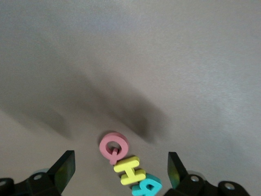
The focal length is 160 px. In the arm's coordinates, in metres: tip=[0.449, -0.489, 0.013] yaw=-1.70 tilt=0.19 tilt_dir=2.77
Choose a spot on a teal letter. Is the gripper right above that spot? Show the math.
Teal letter: pixel (147, 187)
Spot straight below the gripper: (123, 151)
Gap right in the image: about 0.028 m
Gap up in the image: about -0.051 m
Image right, in the arm's axes = (cos(yaw), sin(yaw)) = (cos(-1.70), sin(-1.70)) = (-0.129, -0.992)
Image up, in the arm's axes = (-sin(yaw), cos(yaw)) = (0.992, -0.129)
Move = gap right * image right + gap up * image up = 0.028 * (-0.129, -0.992) + (-0.051) * (0.992, -0.129) = (-0.054, -0.021) m
Target = tip + move = (0.449, -0.489) + (-0.054, -0.021) = (0.395, -0.510) m
Distance to move = sqrt((-0.054)^2 + (-0.021)^2) = 0.058 m
Lined up (within 0.02 m)? 0.058 >= 0.02, so no
